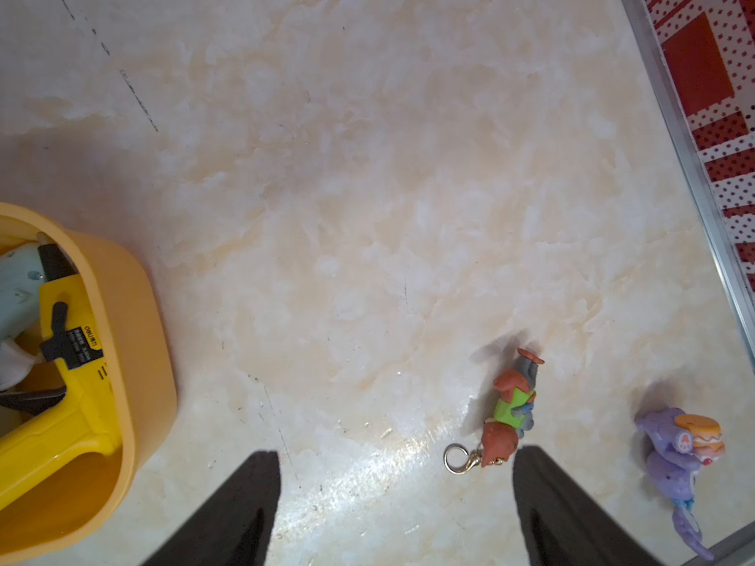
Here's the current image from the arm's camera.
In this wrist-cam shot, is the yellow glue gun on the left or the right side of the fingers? Left.
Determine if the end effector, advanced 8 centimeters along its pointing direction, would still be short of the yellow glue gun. Nope.
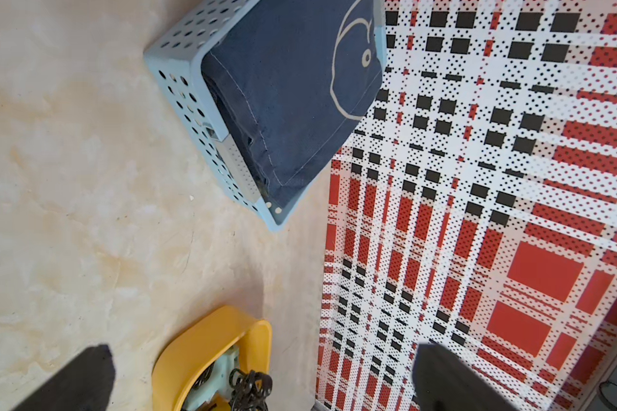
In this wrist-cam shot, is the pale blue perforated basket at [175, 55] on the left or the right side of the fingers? Left.
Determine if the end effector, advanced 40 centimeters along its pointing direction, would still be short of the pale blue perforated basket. Nope.
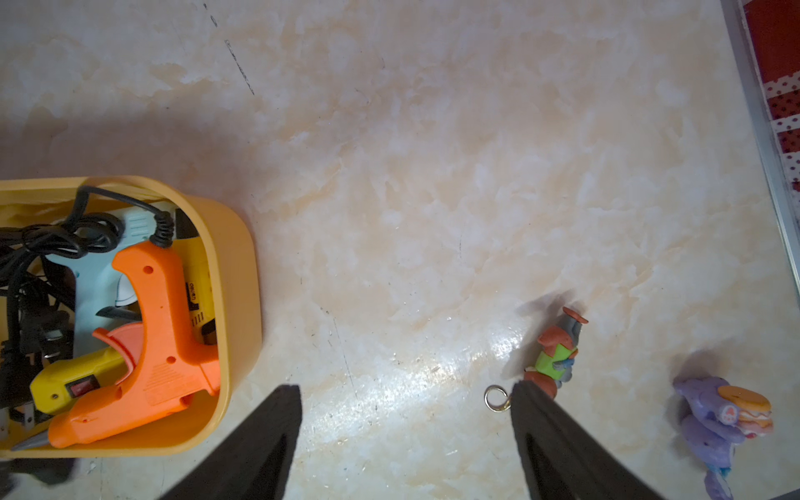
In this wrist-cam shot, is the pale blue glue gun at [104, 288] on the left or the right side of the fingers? Left.
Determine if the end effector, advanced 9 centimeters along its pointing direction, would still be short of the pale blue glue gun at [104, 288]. Yep.
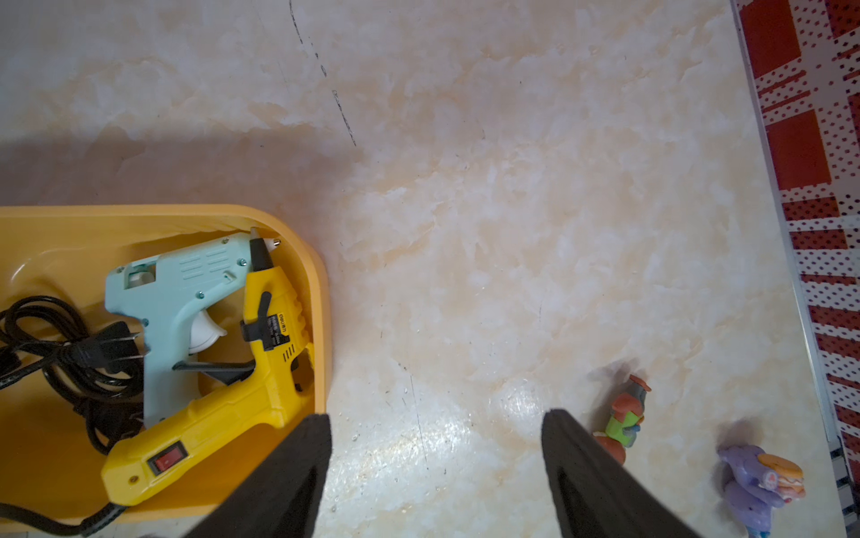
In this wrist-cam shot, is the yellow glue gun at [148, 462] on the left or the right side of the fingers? Left.
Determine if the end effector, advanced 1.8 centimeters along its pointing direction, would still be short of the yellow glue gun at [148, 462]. Yep.
